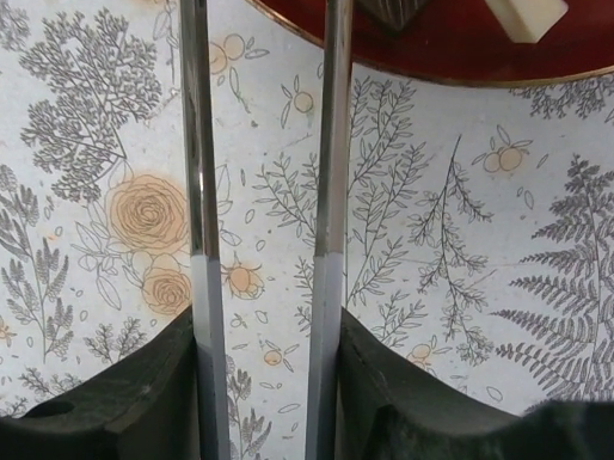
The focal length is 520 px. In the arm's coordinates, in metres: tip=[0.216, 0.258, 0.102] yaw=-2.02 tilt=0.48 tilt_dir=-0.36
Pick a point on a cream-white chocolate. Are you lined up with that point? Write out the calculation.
Cream-white chocolate: pixel (527, 4)
Where the gripper would land: (279, 206)
Offset right in the picture ≈ 0.088 m
Offset up in the picture ≈ 0.083 m
Picture right, in the arm's axes = (cos(yaw), sin(yaw)) = (cos(-2.02), sin(-2.02)) = (-0.434, -0.901)
Picture up, in the arm's axes = (-sin(yaw), cos(yaw)) = (0.901, -0.434)
Move = offset right × picture right + offset up × picture up = 0.088 × (-0.434, -0.901) + 0.083 × (0.901, -0.434) = (0.037, -0.115) m
Target = tip + move = (0.216, 0.258) + (0.037, -0.115) = (0.253, 0.143) m
Distance to move = √(0.037² + (-0.115)²) = 0.121 m
Lined up (within 0.02 m)? 0.121 ≥ 0.02, so no
